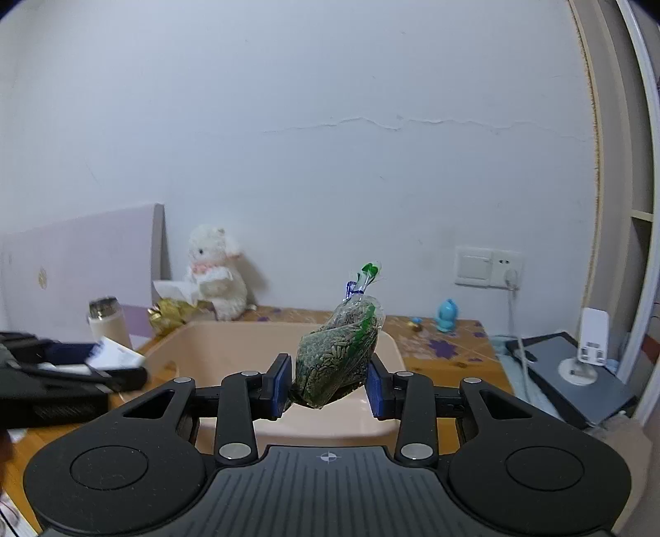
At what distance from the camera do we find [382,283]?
727 millimetres

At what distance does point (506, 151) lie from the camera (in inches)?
22.21

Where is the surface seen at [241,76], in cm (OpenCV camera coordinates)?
(-21.9, -54.2, 62.4)

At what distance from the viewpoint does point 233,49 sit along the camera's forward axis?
0.599 meters

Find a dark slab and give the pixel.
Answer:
[592, 401]

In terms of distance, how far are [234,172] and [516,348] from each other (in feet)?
2.639

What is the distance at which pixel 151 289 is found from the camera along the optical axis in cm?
76.8

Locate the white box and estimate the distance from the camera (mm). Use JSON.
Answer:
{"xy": [113, 352], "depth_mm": 198}

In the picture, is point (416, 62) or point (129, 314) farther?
point (129, 314)

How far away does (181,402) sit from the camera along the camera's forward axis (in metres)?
0.074

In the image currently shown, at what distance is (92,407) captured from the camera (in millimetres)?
119

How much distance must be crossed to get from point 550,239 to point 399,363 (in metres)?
0.579

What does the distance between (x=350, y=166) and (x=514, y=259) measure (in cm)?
44.2

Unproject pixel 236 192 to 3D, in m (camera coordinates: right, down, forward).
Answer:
(-0.230, -0.247, 0.728)

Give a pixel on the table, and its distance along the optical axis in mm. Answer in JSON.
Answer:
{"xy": [445, 355], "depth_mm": 556}

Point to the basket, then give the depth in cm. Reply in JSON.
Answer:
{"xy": [197, 347], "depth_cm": 42.5}

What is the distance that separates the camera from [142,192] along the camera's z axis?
30.81 inches

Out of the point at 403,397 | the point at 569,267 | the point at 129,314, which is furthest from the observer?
the point at 129,314

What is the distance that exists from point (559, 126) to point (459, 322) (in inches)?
22.08

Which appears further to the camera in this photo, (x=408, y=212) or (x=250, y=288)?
(x=250, y=288)

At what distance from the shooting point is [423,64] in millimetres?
539
